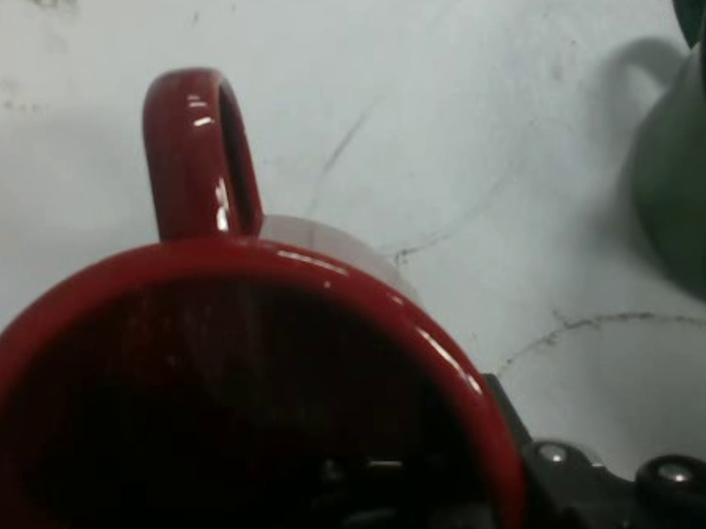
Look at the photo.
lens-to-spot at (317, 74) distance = 11.3 inches
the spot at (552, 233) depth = 10.9 inches
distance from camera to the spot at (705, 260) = 10.0 inches
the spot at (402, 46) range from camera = 11.4 inches
